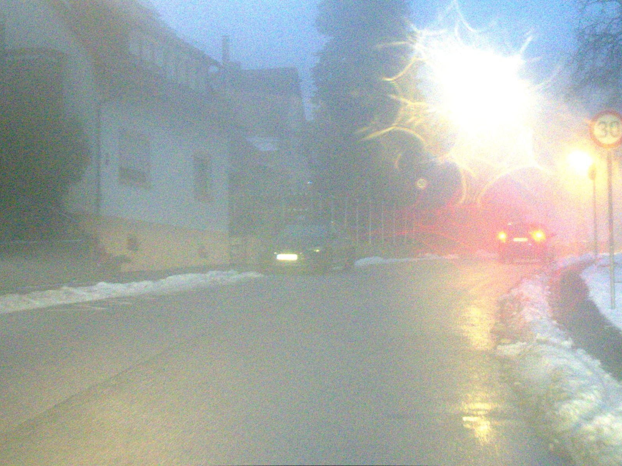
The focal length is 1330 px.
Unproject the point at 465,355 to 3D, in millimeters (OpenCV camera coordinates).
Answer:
(1663, 1309, 14301)

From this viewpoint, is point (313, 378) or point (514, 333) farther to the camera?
point (514, 333)

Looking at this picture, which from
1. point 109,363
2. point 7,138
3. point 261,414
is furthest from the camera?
point 7,138

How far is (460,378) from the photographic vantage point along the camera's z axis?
12415mm

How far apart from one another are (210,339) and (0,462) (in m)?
7.84

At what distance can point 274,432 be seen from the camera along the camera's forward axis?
371 inches

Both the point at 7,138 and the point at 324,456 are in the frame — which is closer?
the point at 324,456

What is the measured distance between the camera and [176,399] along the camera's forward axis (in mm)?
10890

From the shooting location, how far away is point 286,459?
8369 mm

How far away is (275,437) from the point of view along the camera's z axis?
901cm

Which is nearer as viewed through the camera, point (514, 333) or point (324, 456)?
point (324, 456)

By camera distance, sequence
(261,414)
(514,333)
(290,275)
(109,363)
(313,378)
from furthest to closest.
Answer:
1. (290,275)
2. (514,333)
3. (109,363)
4. (313,378)
5. (261,414)

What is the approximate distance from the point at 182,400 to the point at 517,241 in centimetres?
3682

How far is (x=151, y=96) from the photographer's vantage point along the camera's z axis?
34.6 metres

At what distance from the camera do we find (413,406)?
411 inches

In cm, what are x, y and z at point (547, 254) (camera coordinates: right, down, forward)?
(827, 74, 4655)

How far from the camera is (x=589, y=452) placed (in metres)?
8.23

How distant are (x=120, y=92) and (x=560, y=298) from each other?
1514 centimetres

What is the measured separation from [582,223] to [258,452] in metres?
11.8

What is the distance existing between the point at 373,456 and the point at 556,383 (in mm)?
3963

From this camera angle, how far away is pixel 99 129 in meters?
31.7

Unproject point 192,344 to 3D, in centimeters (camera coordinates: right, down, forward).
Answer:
(-139, 129, 1554)

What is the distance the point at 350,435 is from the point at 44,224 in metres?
18.6
